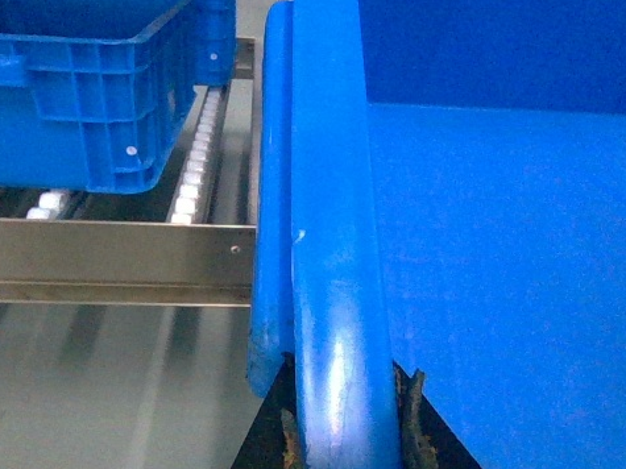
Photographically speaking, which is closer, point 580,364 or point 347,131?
point 347,131

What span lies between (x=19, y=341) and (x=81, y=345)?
0.104m

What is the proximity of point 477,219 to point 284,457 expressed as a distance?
0.243 m

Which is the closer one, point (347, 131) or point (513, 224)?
point (347, 131)

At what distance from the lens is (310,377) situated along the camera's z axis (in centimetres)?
8.0

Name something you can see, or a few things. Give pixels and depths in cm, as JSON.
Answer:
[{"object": "blue box", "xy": [30, 78], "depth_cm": 50.9}]

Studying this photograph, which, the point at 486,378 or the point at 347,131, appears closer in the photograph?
the point at 347,131

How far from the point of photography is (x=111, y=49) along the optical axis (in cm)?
50.1

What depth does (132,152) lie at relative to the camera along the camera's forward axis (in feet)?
1.861

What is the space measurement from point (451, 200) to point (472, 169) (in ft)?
0.086

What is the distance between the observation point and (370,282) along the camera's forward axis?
8.9 cm

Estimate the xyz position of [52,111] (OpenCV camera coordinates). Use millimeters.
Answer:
(-262, -124, 531)

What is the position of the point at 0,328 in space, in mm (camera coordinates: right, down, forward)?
(-532, 161, 878)

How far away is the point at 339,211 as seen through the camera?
0.311 feet

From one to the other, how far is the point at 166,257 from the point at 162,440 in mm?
368

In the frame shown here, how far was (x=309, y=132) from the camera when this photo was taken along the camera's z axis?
0.342 ft

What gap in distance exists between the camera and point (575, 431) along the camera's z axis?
0.235 m

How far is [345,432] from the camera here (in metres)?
0.074
